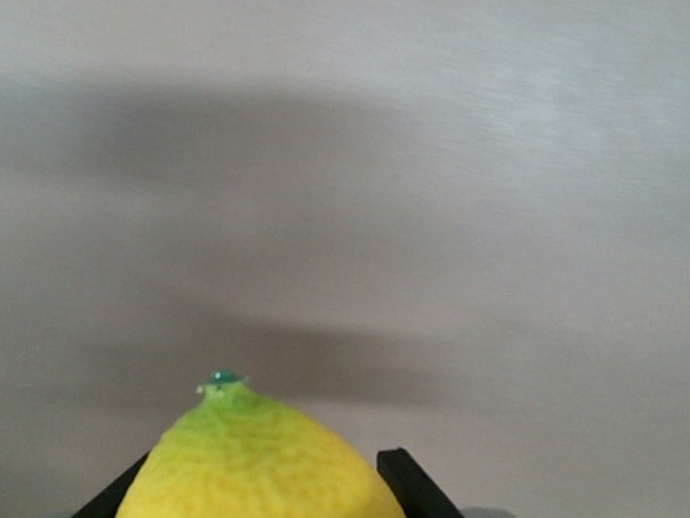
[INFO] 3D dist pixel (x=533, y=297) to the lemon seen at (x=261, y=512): 6 inches
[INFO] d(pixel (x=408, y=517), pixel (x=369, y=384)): 4 inches
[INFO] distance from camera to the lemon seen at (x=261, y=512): 4 inches
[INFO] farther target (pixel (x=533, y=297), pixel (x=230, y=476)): pixel (x=533, y=297)
